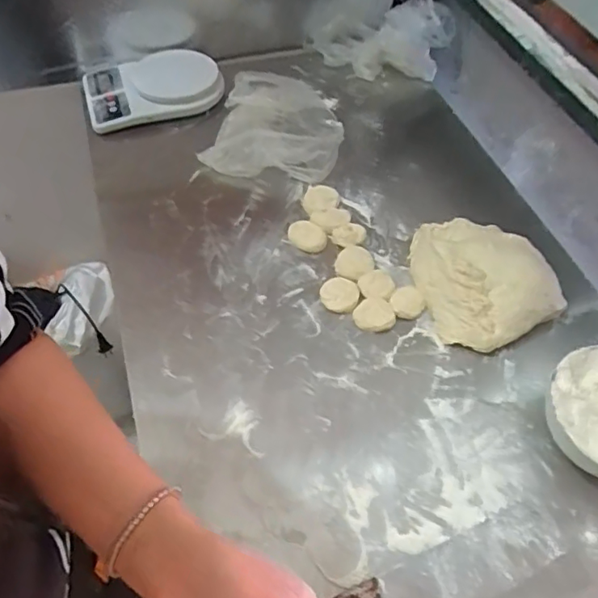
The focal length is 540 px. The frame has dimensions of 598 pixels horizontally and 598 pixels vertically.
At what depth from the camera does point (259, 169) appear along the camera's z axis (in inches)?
30.52

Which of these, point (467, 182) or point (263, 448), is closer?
point (263, 448)

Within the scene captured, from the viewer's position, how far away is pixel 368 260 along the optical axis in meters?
0.702

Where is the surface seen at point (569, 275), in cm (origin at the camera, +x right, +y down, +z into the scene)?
(34.4, -2.9, 68.3)

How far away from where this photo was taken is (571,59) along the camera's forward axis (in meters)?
0.717

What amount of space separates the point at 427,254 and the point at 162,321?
339mm

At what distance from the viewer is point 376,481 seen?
0.542 metres

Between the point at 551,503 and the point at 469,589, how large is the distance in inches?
5.06

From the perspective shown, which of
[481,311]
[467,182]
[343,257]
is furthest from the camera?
[467,182]

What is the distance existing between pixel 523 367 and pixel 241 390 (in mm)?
330

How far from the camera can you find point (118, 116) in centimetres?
83.2

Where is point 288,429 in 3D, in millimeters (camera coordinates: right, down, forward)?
(-11, 139, 573)

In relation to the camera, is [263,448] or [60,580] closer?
[60,580]

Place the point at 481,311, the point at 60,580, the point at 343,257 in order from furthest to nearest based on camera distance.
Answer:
the point at 343,257 → the point at 481,311 → the point at 60,580

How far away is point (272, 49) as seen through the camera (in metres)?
1.023

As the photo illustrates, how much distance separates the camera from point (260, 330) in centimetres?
63.7

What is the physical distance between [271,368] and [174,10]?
66.2 centimetres

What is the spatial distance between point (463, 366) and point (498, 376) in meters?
0.041

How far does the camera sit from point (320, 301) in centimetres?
66.9

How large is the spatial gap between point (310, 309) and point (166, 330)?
0.175 metres

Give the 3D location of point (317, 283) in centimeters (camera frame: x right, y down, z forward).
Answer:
(2.3, -2.0, 68.8)

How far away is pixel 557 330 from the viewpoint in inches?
26.07

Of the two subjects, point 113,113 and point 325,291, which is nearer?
point 325,291
